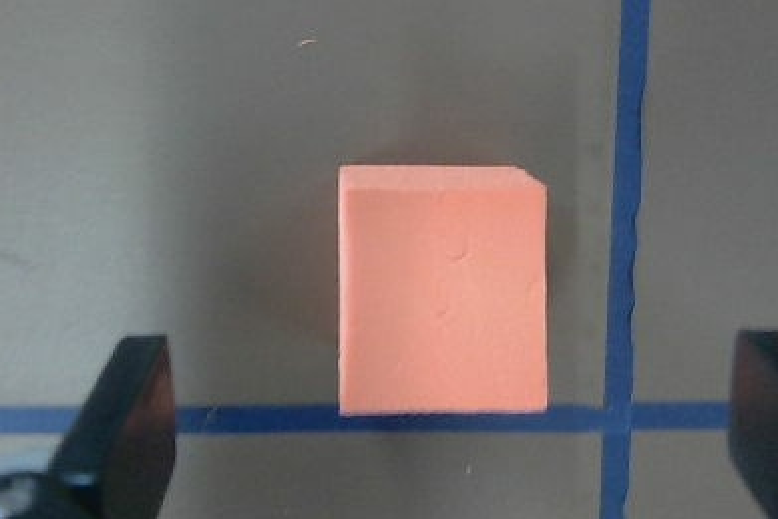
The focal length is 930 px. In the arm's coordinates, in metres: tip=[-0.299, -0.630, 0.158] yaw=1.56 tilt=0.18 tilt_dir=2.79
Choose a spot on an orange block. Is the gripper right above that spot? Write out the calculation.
Orange block: pixel (442, 243)
Spot straight below the gripper: (411, 259)
Gap right in the picture ≈ 0.009 m
Gap up in the picture ≈ 0.004 m
Picture right, in the arm's axes = (cos(yaw), sin(yaw)) = (cos(1.56), sin(1.56)) = (0.011, 1.000)
Picture up, in the arm's axes = (-sin(yaw), cos(yaw)) = (-1.000, 0.011)
Move = gap right × picture right + gap up × picture up = 0.009 × (0.011, 1.000) + 0.004 × (-1.000, 0.011) = (-0.004, 0.009) m
Target = tip + move = (-0.299, -0.630) + (-0.004, 0.009) = (-0.303, -0.621) m
Length of the move = √((-0.004)² + 0.009²) = 0.010 m
Lined up (within 0.02 m)? 0.010 < 0.02, so yes
